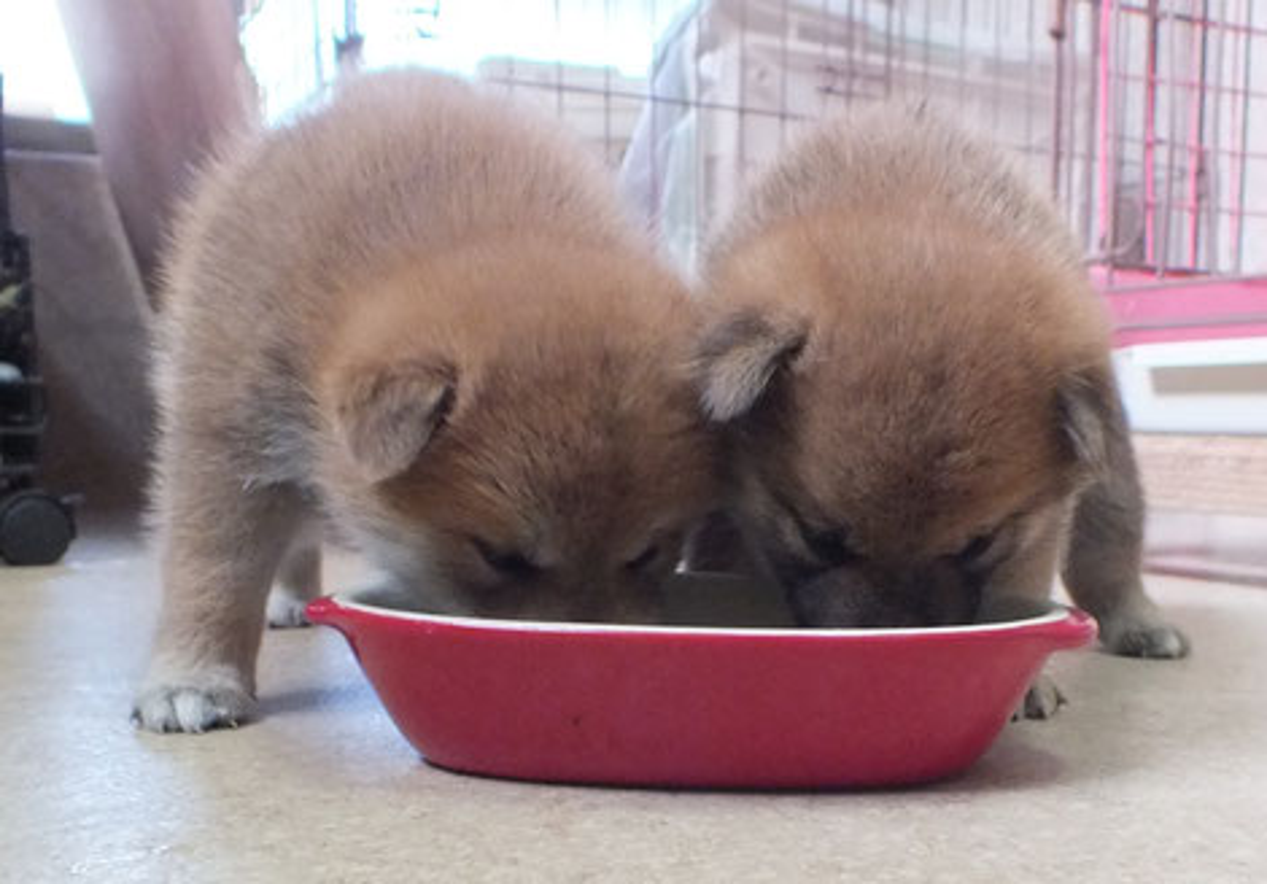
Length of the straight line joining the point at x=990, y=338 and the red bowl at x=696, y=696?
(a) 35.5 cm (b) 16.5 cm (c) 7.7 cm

b

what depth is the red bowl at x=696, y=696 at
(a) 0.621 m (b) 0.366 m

a

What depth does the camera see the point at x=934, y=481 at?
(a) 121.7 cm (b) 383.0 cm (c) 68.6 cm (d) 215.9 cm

c

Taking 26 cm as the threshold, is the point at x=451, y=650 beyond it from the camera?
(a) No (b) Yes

b

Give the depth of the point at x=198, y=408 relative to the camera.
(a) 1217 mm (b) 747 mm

b

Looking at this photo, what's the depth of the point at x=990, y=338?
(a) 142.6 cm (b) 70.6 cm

b

